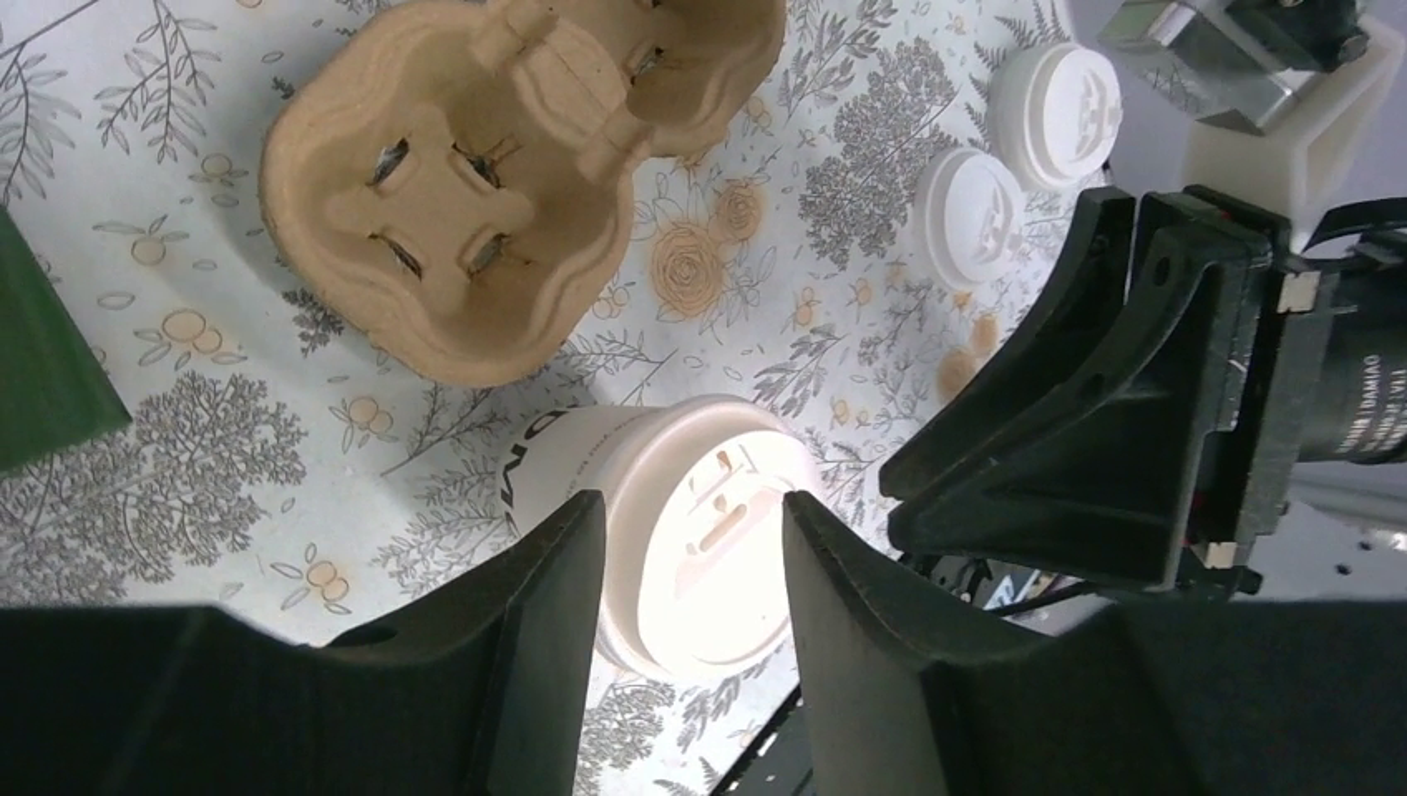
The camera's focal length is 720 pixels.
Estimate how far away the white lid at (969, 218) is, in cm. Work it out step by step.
Real size ≈ 8.4 cm
Edges: (969, 148), (969, 289)
Size in the image = 289 - 148 = 141 px
Distance = focal length * real size / size in the image = 720 * 8.4 / 141 = 42.9 cm
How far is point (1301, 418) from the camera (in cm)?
17.8
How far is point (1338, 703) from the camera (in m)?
0.031
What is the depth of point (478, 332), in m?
0.247
